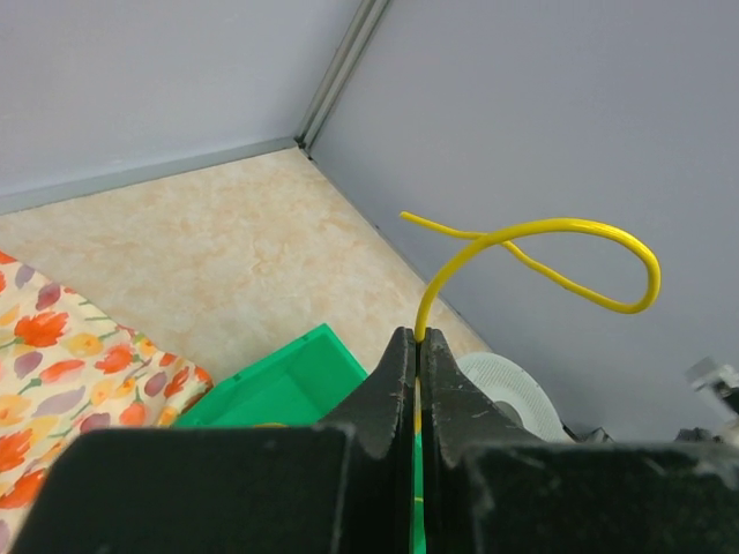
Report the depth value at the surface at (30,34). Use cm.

47.6 centimeters

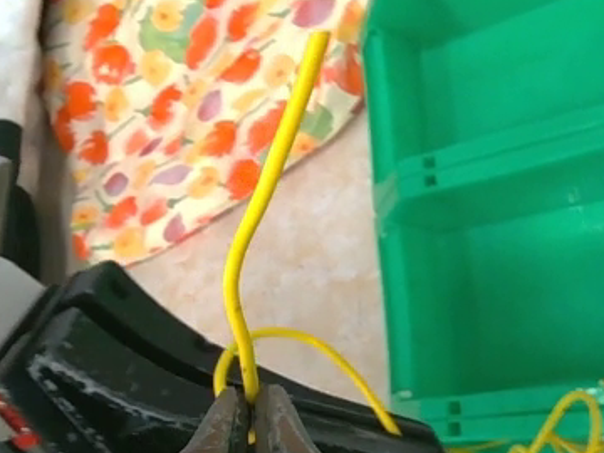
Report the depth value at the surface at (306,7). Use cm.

52.0 centimeters

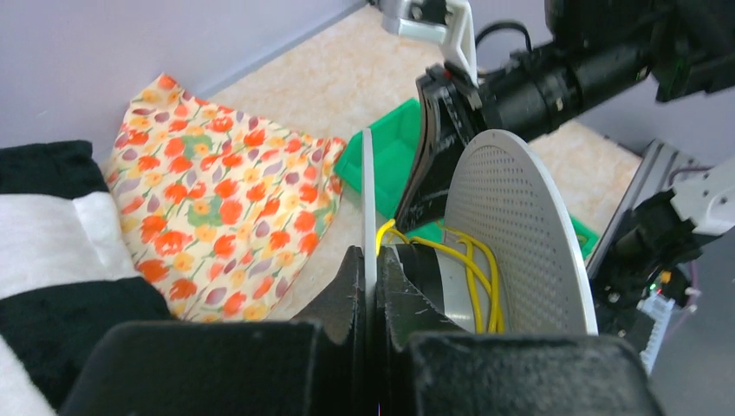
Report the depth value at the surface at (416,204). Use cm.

30.0 centimeters

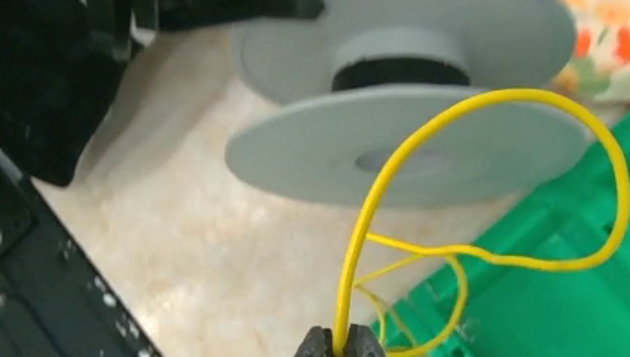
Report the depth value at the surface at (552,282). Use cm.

42.8 centimeters

